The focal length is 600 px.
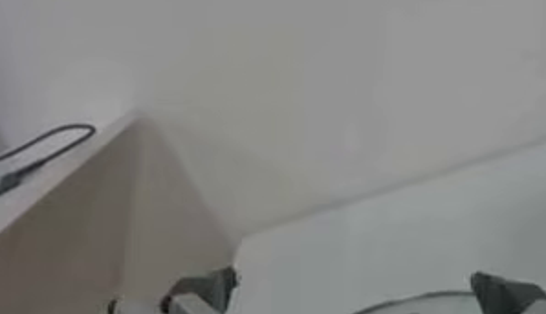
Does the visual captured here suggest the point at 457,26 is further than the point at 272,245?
No

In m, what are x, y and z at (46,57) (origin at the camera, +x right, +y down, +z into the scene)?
(-0.274, -0.122, 0.761)

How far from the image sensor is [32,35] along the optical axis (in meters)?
0.755

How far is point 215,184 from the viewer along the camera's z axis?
0.782 meters

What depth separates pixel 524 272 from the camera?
49.4 cm

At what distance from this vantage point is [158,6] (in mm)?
718

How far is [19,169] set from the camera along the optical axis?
0.560m

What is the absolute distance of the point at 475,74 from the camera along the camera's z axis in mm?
684

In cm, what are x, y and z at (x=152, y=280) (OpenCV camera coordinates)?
(-16.0, 16.5, 84.2)

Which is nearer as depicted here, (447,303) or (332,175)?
(447,303)

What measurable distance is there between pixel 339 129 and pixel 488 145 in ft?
0.595

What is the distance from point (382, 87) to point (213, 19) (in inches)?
8.43

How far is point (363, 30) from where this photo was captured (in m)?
0.689

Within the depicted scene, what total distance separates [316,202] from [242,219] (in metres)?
0.099

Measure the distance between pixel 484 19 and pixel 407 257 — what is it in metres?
0.288

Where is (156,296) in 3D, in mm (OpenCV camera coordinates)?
(-156, 189, 848)

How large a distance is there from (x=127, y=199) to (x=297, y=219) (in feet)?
0.735

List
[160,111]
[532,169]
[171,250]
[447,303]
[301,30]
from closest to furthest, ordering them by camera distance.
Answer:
[447,303], [532,169], [301,30], [160,111], [171,250]

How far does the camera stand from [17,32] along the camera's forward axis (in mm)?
756

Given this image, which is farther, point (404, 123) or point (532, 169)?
point (404, 123)

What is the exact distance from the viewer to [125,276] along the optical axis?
846 millimetres

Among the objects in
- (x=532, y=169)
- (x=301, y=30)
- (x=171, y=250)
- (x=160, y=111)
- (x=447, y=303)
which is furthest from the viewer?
(x=171, y=250)

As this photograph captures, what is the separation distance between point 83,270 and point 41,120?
212 mm
